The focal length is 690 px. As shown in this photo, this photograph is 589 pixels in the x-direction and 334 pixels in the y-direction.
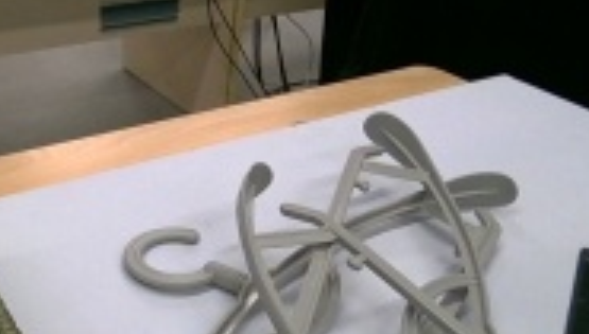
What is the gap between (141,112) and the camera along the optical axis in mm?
1983

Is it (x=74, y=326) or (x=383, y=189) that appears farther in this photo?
(x=383, y=189)

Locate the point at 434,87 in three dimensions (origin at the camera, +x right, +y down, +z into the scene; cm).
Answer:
(14.4, -8.2, 77.8)

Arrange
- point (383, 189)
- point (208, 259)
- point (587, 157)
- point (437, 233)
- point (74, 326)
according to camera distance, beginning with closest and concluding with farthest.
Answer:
point (74, 326) < point (208, 259) < point (437, 233) < point (383, 189) < point (587, 157)

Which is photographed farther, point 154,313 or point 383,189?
point 383,189

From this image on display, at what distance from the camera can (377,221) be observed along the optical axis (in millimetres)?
486

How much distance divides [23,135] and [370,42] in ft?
3.010

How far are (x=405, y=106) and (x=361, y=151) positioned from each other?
206 mm

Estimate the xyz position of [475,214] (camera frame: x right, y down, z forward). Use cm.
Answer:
(12.7, 3.5, 51.8)

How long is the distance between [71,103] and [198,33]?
0.430 metres

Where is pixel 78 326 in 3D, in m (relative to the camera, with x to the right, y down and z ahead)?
(-0.117, 0.086, 0.356)

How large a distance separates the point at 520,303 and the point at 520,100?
34.9 cm

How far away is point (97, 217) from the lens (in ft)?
1.482

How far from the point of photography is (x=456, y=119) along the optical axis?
678 mm

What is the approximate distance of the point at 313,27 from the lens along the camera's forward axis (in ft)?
6.998

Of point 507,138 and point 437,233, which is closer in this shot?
point 437,233

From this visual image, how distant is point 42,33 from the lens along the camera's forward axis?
1.533 metres

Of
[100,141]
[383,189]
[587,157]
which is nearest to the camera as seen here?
[383,189]

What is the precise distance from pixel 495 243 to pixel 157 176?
24.1cm

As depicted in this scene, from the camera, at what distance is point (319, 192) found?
52.1 centimetres

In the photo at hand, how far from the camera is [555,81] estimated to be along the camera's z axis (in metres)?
1.234

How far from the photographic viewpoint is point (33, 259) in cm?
40.2

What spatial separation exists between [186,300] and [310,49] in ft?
5.967
